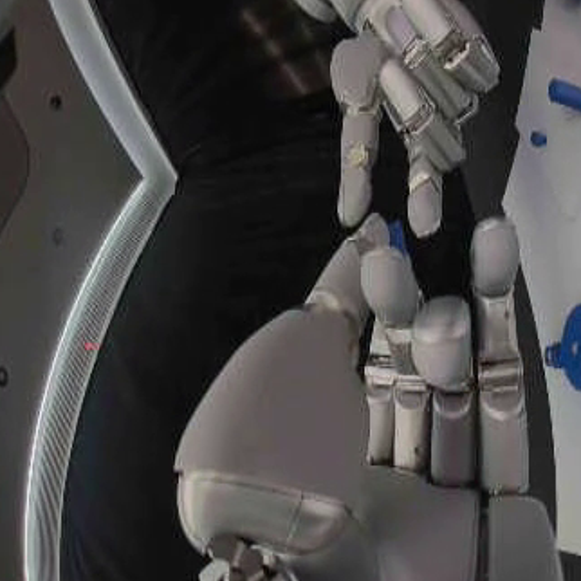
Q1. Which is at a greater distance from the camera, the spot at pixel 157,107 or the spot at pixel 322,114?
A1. the spot at pixel 157,107

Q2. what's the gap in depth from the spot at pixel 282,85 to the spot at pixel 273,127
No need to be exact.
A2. 16cm

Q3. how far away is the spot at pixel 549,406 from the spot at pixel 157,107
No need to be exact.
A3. 170cm

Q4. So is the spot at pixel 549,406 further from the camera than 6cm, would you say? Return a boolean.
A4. true

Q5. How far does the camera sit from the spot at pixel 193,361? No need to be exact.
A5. 84cm

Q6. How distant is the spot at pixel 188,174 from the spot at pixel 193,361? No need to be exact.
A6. 104cm

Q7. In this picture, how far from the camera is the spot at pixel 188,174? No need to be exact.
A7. 145cm

